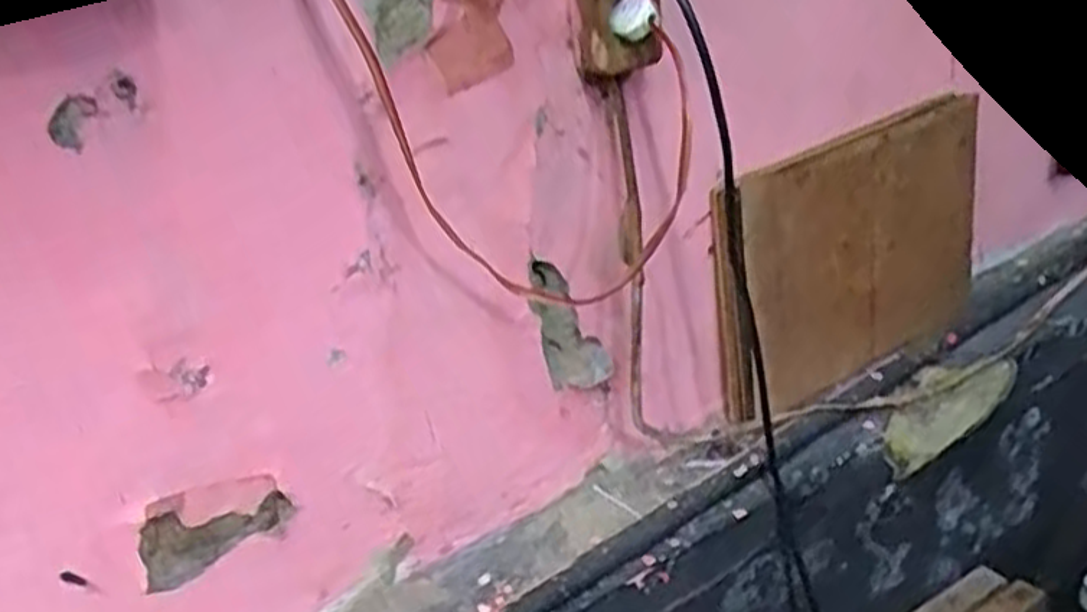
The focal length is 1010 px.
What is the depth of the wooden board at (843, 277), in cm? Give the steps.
Opposite edges: (976, 94), (729, 419)
Actual size ≈ 40.1 cm
Apparent size = √((976 - 729)² + (419 - 94)²) = 408 px
Depth = focal length × actual size / apparent size = 1010 × 40.1 / 408 = 99.3 cm
